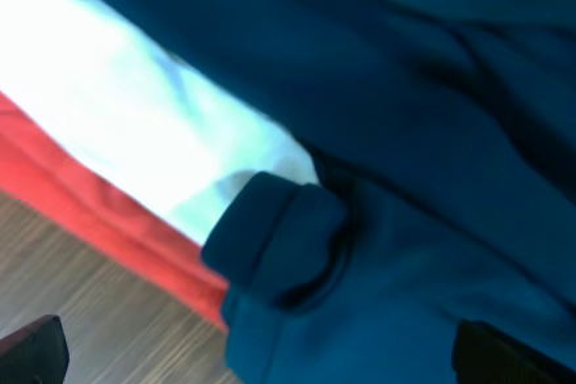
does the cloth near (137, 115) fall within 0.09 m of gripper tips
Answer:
nope
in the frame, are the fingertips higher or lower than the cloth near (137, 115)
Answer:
lower
